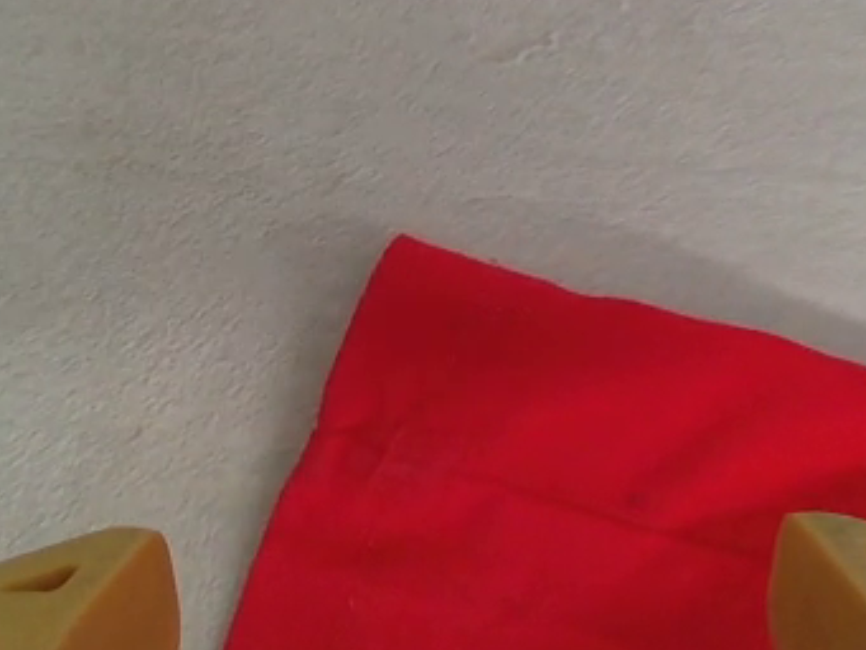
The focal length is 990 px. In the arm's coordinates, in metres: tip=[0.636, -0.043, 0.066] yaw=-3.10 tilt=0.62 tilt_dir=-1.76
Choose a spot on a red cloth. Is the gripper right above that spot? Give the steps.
Red cloth: at (504, 613)
Spot straight below the gripper: (420, 504)
Offset right in the picture ≈ 0.011 m
Offset up in the picture ≈ -0.014 m
Picture right, in the arm's axes = (cos(yaw), sin(yaw)) = (cos(-3.10), sin(-3.10)) = (-0.999, -0.042)
Picture up, in the arm's axes = (-sin(yaw), cos(yaw)) = (0.042, -0.999)
Move = offset right × picture right + offset up × picture up = 0.011 × (-0.999, -0.042) + (-0.014) × (0.042, -0.999) = (-0.012, 0.014) m
New position = tip + move = (0.636, -0.043) + (-0.012, 0.014) = (0.624, -0.029) m
Distance to move = √((-0.012)² + 0.014²) = 0.018 m
Lined up (within 0.02 m)? 0.018 < 0.02, so yes
